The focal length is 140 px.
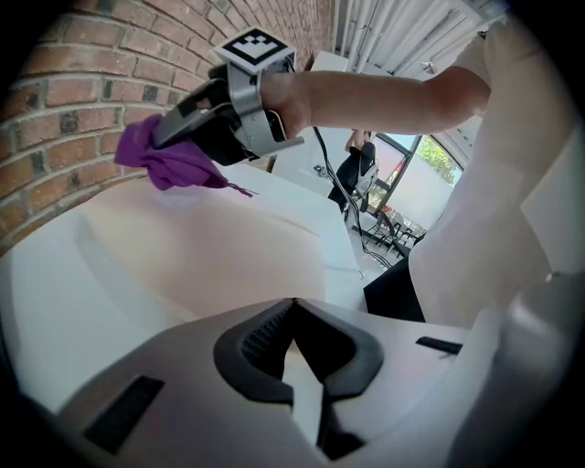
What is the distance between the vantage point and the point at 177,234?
0.191 meters

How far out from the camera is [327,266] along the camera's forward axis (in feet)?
0.936

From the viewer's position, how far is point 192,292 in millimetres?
137

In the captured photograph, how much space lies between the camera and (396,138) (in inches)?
82.94

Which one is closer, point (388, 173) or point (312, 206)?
point (312, 206)

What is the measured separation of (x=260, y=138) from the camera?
0.438ft

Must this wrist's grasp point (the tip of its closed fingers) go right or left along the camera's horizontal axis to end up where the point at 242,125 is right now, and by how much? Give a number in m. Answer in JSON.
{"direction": "left", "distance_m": 0.063}

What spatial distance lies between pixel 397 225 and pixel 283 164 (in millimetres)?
2411

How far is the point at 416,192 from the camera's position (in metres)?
2.429

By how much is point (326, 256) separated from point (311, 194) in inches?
19.89

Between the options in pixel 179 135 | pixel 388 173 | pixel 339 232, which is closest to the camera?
pixel 179 135

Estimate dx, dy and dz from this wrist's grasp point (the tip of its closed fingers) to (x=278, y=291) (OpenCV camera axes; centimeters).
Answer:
(-3.0, 3.0, 8.0)

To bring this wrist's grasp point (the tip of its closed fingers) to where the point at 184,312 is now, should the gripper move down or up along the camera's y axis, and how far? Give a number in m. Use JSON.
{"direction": "down", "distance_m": 0.033}

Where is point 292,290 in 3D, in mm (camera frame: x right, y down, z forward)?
(-2, 86, 200)

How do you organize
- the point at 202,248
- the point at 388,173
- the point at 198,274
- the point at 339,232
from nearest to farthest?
1. the point at 198,274
2. the point at 202,248
3. the point at 339,232
4. the point at 388,173

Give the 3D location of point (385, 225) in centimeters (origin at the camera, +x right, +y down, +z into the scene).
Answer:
(167.0, -14.2, 225.0)

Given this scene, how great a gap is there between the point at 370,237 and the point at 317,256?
279.8 cm

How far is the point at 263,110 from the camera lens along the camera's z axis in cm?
12.2

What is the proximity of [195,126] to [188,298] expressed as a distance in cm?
19.7

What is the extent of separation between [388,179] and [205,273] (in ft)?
11.329

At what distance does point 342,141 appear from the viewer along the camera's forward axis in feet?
6.581

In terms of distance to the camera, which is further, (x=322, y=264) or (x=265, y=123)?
(x=322, y=264)

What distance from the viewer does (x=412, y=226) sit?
2554mm

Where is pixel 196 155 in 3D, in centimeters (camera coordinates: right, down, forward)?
(-11.8, -9.4, 13.5)

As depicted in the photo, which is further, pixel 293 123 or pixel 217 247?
pixel 217 247

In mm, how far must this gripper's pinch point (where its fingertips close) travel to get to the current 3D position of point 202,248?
175

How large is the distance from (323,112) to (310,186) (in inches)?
50.20
